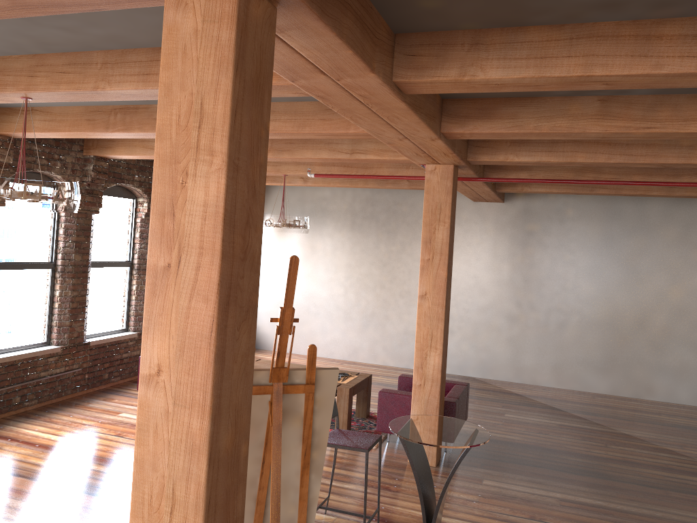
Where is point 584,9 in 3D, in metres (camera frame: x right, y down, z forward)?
(1.12, -1.06, 2.86)

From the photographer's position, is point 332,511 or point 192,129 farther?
point 332,511

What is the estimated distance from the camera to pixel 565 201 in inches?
402

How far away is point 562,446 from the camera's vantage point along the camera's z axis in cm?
705

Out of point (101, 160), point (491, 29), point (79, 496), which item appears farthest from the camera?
point (101, 160)

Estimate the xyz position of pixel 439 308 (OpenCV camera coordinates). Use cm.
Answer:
(93, 77, 615)

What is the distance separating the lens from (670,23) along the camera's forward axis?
290 cm

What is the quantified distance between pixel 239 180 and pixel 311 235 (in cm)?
964

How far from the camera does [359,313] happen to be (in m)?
11.3

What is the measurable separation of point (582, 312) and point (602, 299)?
0.37m

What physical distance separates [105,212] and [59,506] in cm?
461

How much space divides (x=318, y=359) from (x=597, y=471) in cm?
590

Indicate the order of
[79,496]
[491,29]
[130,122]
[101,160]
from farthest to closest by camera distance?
[101,160], [130,122], [79,496], [491,29]

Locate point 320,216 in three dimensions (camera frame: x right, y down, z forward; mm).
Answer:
(-533, -336, 11655)

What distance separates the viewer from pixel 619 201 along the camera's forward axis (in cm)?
993

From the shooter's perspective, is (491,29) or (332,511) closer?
(491,29)

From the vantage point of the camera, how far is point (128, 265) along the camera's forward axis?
8.96 m

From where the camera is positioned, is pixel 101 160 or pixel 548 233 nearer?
pixel 101 160

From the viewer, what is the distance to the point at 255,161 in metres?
2.17

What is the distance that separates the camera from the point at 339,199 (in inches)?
454

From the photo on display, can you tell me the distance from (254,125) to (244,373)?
0.89 metres

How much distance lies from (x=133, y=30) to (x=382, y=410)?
4.71 meters

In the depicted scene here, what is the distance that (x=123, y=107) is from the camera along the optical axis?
18.8ft
